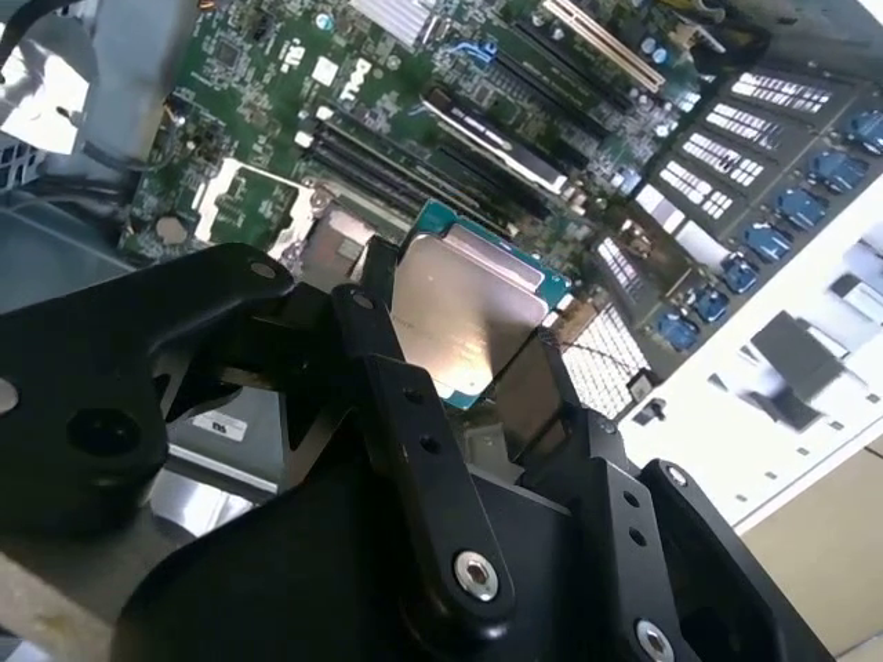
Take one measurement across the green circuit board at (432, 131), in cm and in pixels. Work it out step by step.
Real size ≈ 30.8 cm
Endpoints: (182, 125), (661, 137)
Size in the image = √((661 − 182)² + (137 − 125)²) = 479 px
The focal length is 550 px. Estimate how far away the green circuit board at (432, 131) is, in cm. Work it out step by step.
Depth = focal length × real size ÷ size in the image = 550 × 30.8 ÷ 479 = 35.4 cm
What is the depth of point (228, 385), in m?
0.11
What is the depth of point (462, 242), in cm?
13.9
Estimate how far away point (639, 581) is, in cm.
7.4
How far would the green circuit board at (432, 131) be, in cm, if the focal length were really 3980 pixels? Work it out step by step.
Depth = focal length × real size ÷ size in the image = 3980 × 30.8 ÷ 479 = 255.9 cm
